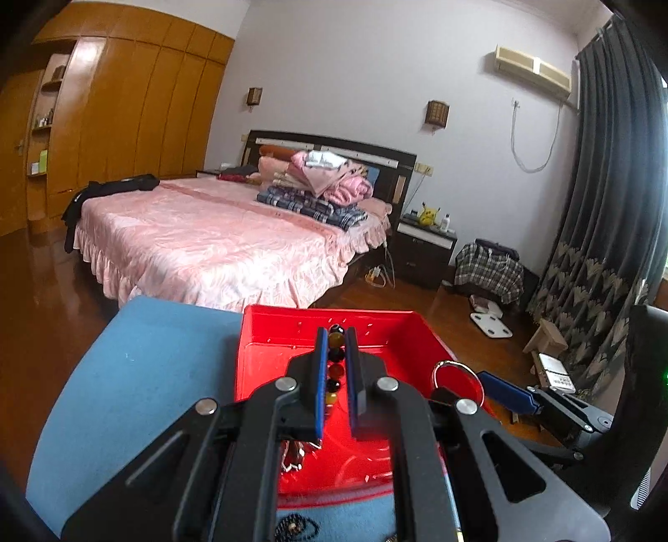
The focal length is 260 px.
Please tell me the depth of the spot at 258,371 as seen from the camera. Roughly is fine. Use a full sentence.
From the viewpoint of this photo, the spot at 258,371 is 0.3m away.
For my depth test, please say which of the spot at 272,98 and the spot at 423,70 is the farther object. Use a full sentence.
Comparing the spot at 423,70 and the spot at 272,98, the more distant object is the spot at 272,98.
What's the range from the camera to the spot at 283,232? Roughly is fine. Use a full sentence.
The spot at 283,232 sits 1.0m from the camera.
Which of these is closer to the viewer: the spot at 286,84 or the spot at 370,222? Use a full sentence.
Of the spot at 286,84 and the spot at 370,222, the shallower in depth is the spot at 370,222.
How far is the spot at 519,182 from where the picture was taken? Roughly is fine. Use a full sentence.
By my estimate, the spot at 519,182 is 1.7m from the camera.
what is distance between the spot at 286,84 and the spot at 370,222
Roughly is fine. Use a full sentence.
In the real scene, the spot at 286,84 and the spot at 370,222 are separated by 2.0m, point to point.
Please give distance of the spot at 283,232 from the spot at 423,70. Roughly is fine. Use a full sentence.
Measured in 3D, the distance from the spot at 283,232 to the spot at 423,70 is 2.1m.
